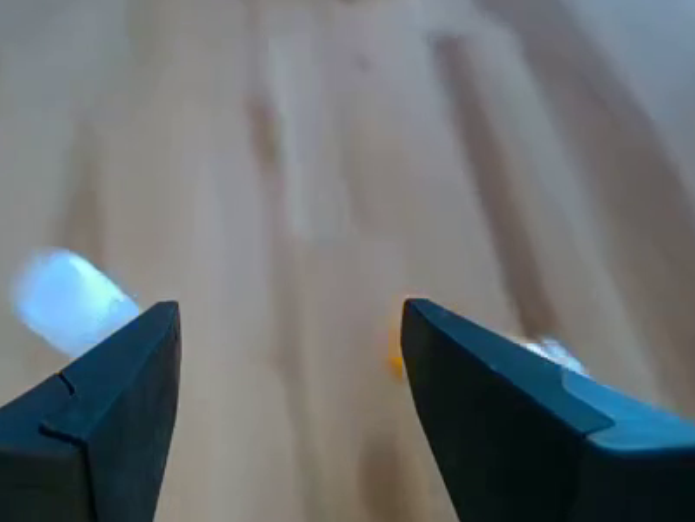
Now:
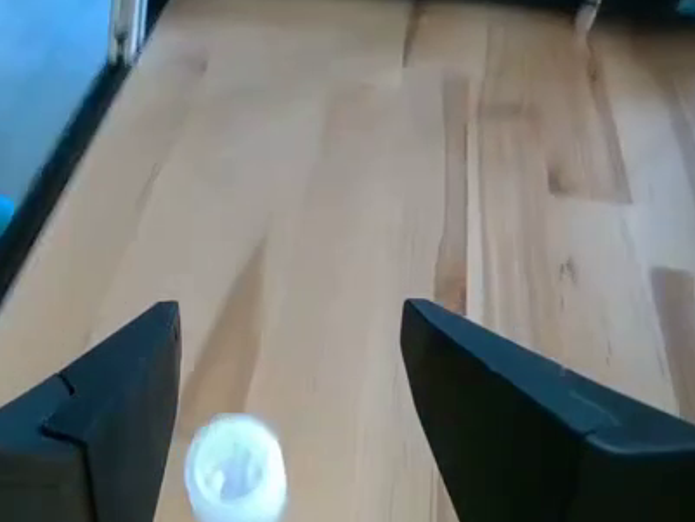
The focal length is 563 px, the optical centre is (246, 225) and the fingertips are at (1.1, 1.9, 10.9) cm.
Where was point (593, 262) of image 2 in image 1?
[382, 50]
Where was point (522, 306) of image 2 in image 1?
[325, 107]
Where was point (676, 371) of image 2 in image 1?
[461, 123]
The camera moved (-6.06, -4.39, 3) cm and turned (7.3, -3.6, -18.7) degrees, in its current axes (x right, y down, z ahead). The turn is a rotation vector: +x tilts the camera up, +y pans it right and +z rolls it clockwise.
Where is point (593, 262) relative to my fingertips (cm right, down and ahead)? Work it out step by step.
Same point in image 1: (382, 50)
Lens distortion: small
Corrected for the turn = (382, 50) rotated by (-7.3, 3.6, 18.7) degrees = (453, 180)
Shift in x = 453 − 593 = -140 px
Pixels from centre = 453 − 246 = 207 px
Depth = (focal length × move right − pixels from centre × move ahead) ÷ shift = (563 × (-6.06) − 207 × 3) ÷ (-140) = (-3411.78 − 621) ÷ (-140) = -4032.78 ÷ (-140) = 28.8 cm
Right of the camera ≈ 18.0 cm
Down from the camera ≈ 1.9 cm
From the fingertips = (right, down, depth) − fingertips = (18.0, 1.9, 28.8) − (1.1, 1.9, 10.9) = (16.9, 0.0, 17.9) cm
Is that point where the fingertips would close? no
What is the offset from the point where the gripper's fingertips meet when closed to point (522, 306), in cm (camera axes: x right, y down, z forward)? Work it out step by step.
Same point in image 1: (325, 107)
Lens distortion: small
Corrected for the turn = (325, 107) rotated by (-7.3, 3.6, 18.7) degrees = (382, 215)
Shift in x = 382 − 522 = -140 px
Pixels from centre = 382 − 246 = 136 px
Depth = (focal length × move right − pixels from centre × move ahead) ÷ shift = (563 × (-6.06) − 136 × 3) ÷ (-140) = (-3411.78 − 408) ÷ (-140) = -3819.78 ÷ (-140) = 27.3 cm
Right of the camera = (x − centre x) × depth ÷ focal length = (522 − 246) × 27.3 ÷ 563 = 13.4 cm
Down from the camera = (y − centre y) × depth ÷ focal length = (306 − 225) × 27.3 ÷ 563 = 3.9 cm
From the fingertips = (right, down, depth) − fingertips = (13.4, 3.9, 27.3) − (1.1, 1.9, 10.9) = (12.3, 2.0, 16.4) cm
Is that point where the fingertips would close? no
